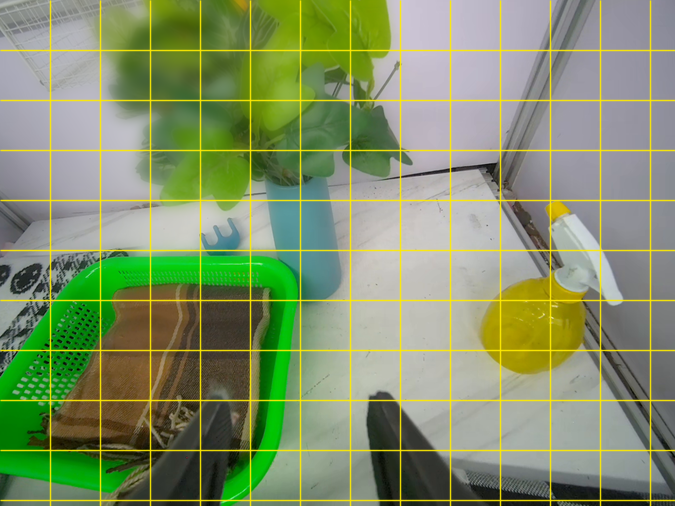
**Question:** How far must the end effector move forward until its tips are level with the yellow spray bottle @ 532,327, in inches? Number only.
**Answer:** 7.2

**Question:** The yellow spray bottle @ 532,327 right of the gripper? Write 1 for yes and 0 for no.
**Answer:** 1

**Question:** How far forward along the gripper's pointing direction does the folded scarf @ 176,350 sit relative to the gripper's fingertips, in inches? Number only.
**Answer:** 9.2

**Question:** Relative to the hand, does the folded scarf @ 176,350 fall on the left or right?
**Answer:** left

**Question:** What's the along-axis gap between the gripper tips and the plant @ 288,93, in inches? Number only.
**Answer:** 5.8

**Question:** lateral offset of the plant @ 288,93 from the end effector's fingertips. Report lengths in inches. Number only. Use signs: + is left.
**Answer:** 0.3

